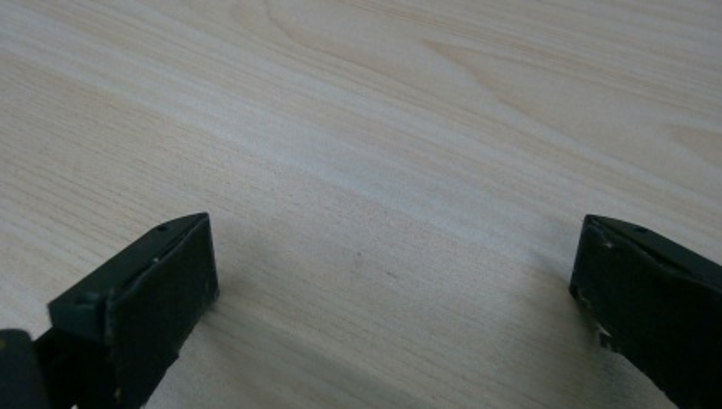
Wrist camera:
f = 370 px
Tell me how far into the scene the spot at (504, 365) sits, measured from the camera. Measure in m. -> 0.091 m
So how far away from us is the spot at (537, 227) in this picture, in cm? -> 10.7 cm
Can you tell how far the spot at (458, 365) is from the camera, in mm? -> 90 mm
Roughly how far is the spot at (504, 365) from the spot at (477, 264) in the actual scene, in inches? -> 1.0 in
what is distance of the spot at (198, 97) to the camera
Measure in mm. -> 129 mm
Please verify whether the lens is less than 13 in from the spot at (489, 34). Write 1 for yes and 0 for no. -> 1
